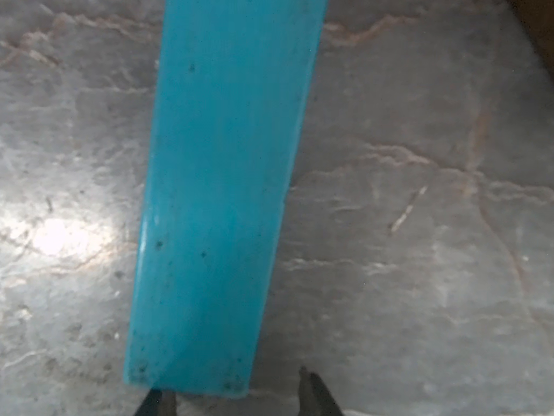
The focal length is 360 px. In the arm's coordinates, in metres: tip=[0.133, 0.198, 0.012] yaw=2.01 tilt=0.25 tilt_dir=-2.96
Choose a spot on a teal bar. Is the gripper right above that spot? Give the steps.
Teal bar: at (227, 161)
Where the gripper would land: (245, 369)
Offset right in the picture ≈ -0.005 m
Offset up in the picture ≈ 0.058 m
Picture right, in the arm's axes = (cos(yaw), sin(yaw)) = (cos(2.01), sin(2.01)) = (-0.425, 0.905)
Picture up, in the arm's axes = (-sin(yaw), cos(yaw)) = (-0.905, -0.425)
Move = offset right × picture right + offset up × picture up = -0.005 × (-0.425, 0.905) + 0.058 × (-0.905, -0.425) = (-0.050, -0.029) m
New position = tip + move = (0.133, 0.198) + (-0.050, -0.029) = (0.083, 0.169) m
Length of the move = √((-0.050)² + (-0.029)²) = 0.058 m
Lined up (within 0.02 m)? 0.058 ≥ 0.02, so no
